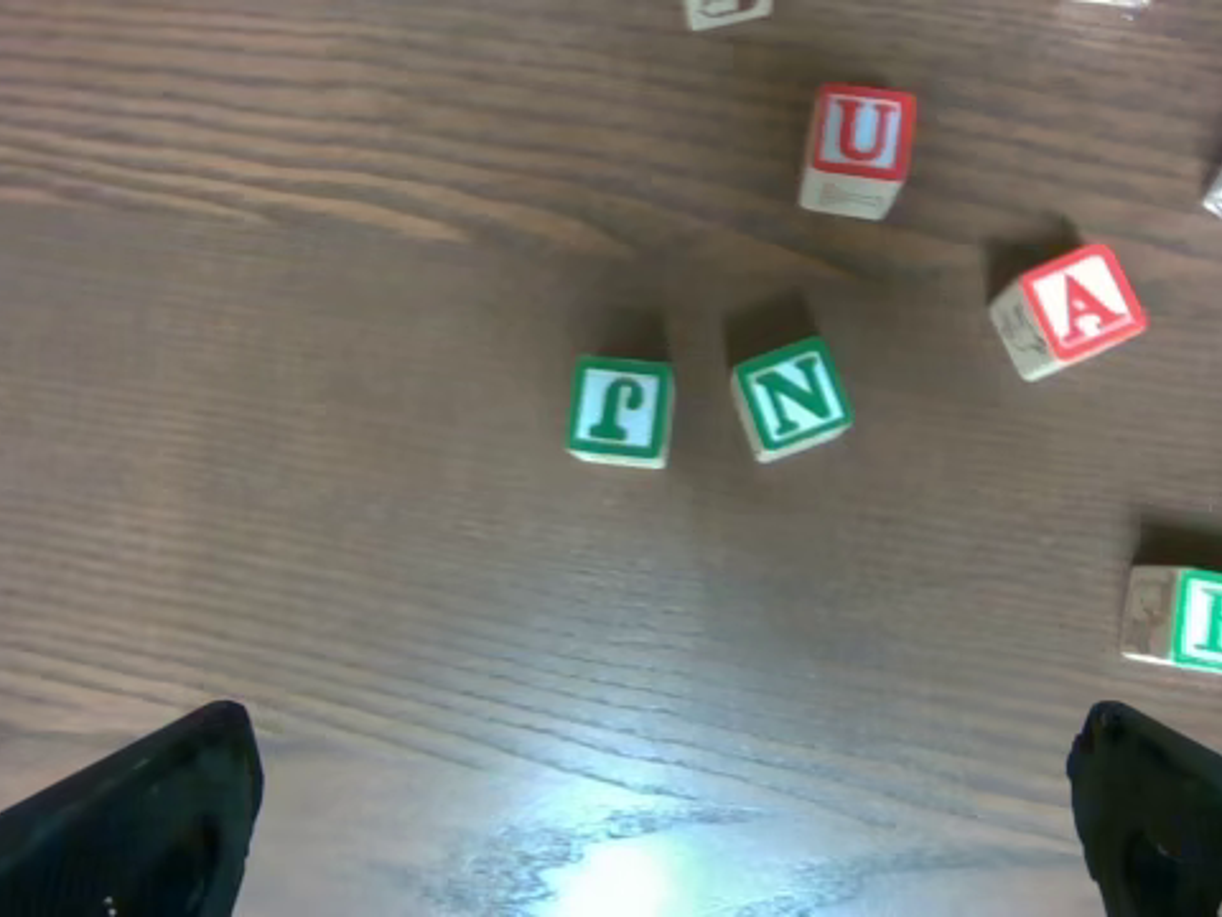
Edge to edge, how wide is the green cube near (785, 383), in centimetres? No need to be exact. Digits only.
Answer:
3
How far away from the viewer does the green cube near (785, 383) sit, in centimetres? No need to be exact. Digits only.
Answer:
25
